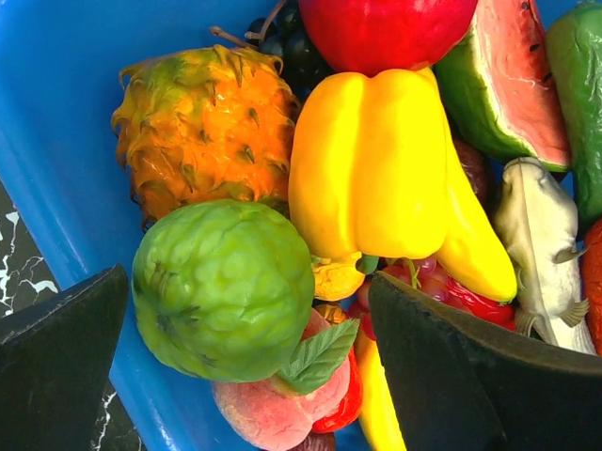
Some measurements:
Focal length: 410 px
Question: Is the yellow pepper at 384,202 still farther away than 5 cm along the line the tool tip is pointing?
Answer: nope

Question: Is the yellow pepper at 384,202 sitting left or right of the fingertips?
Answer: right

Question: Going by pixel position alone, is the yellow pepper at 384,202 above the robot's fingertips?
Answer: yep

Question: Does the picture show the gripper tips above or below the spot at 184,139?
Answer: below

